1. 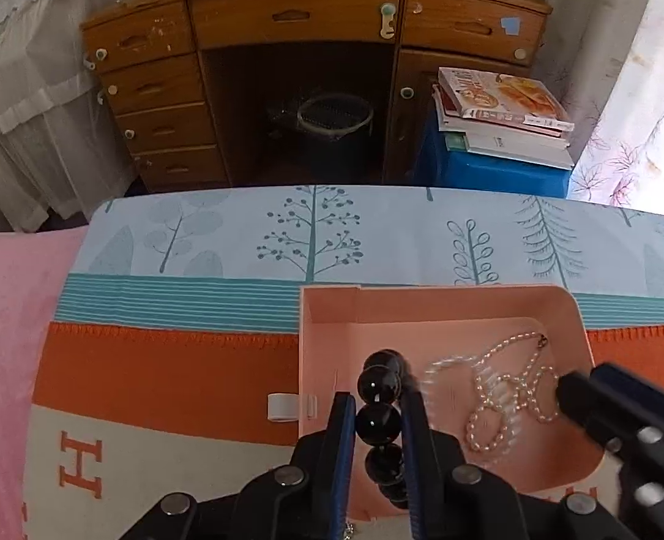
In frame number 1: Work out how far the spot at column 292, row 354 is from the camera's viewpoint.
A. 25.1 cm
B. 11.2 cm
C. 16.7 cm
A. 25.1 cm
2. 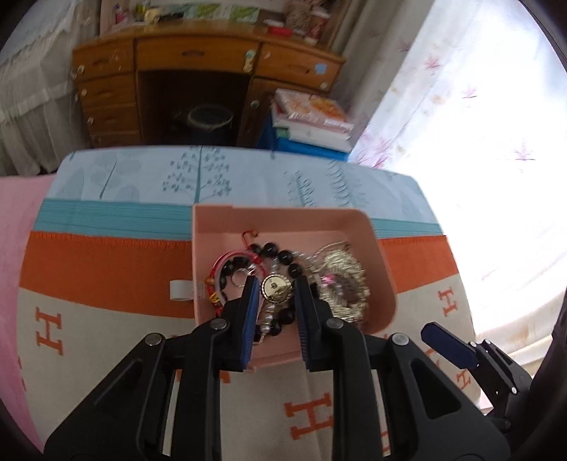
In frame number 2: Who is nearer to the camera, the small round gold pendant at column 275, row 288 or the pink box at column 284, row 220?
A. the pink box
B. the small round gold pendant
B. the small round gold pendant
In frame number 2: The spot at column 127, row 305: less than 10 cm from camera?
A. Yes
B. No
B. No
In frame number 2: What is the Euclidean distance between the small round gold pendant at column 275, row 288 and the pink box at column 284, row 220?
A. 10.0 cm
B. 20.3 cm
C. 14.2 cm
A. 10.0 cm
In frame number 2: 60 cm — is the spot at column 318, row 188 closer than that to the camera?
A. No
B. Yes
B. Yes
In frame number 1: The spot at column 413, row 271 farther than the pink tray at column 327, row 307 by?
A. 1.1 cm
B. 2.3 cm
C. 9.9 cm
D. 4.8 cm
D. 4.8 cm
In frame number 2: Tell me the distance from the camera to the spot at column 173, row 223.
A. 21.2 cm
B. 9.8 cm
A. 21.2 cm
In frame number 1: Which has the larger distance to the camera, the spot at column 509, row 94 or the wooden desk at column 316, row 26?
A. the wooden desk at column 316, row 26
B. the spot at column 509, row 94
A. the wooden desk at column 316, row 26
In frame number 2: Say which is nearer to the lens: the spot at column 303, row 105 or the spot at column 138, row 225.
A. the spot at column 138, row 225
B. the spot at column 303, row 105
A. the spot at column 138, row 225
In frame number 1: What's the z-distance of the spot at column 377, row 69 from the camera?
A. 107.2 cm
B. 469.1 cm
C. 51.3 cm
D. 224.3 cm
A. 107.2 cm
